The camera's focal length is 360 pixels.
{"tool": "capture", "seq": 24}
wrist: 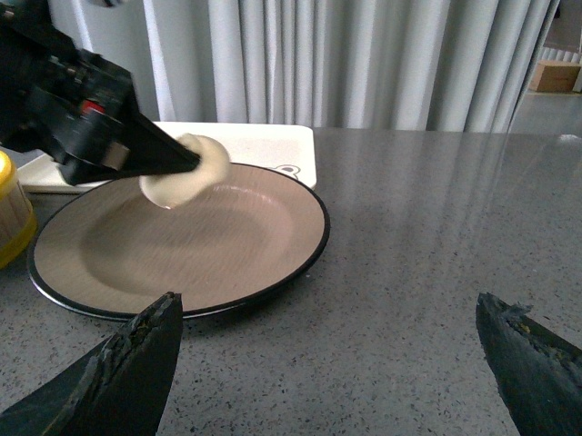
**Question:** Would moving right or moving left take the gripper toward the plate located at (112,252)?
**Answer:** left

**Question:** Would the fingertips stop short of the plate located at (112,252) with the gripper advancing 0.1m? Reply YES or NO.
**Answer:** YES

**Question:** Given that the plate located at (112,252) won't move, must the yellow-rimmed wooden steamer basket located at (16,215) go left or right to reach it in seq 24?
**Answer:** right

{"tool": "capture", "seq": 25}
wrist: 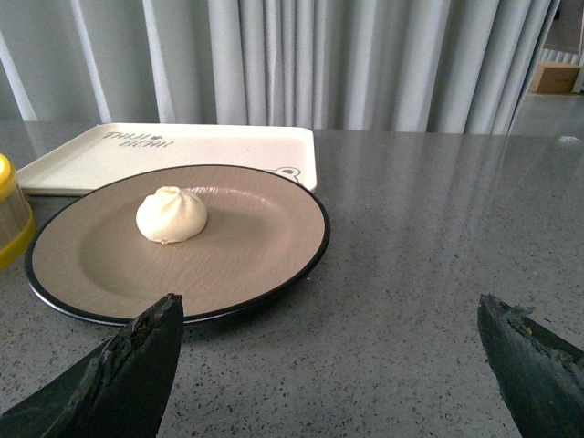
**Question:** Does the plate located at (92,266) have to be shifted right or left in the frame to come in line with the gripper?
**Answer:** right

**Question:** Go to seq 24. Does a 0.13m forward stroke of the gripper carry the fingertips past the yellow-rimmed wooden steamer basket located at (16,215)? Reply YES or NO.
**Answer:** NO

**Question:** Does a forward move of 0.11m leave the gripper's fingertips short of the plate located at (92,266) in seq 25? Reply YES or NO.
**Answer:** YES

